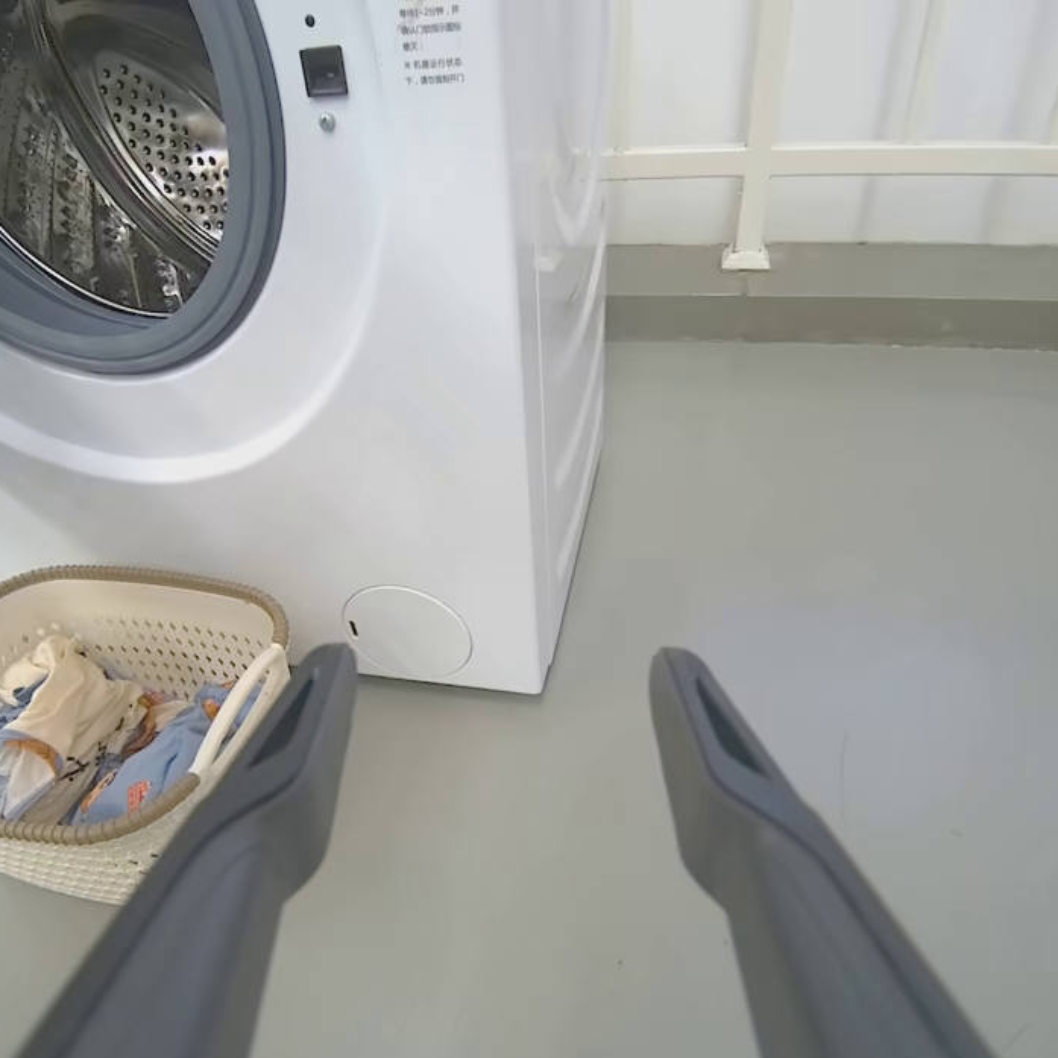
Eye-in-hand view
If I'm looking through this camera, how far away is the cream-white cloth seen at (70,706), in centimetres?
approx. 53.1 centimetres

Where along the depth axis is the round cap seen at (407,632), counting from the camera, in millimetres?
approx. 572 millimetres

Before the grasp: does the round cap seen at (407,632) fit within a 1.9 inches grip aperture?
no

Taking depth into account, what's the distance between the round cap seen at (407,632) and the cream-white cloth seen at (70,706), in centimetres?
approx. 24.5 centimetres

